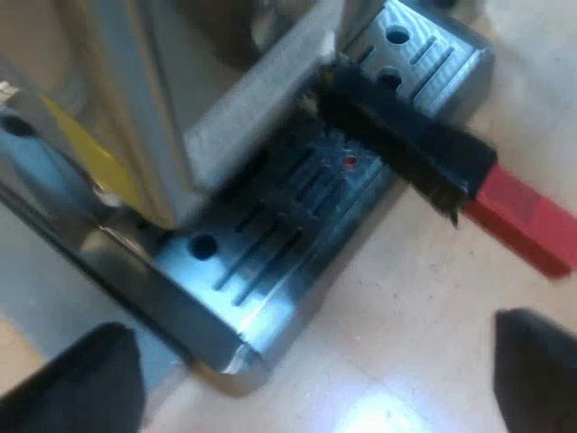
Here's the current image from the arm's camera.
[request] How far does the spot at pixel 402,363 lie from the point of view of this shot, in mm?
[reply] Around 382 mm.
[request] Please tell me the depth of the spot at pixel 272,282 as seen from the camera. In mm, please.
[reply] 342 mm, roughly.
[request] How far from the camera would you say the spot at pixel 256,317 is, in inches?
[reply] Roughly 13.1 in.
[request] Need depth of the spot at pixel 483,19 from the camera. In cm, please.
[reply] I'd estimate 50.5 cm.
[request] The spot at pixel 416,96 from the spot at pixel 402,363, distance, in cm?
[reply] It comes to 19.1 cm.
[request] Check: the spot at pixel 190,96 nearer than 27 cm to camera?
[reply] yes
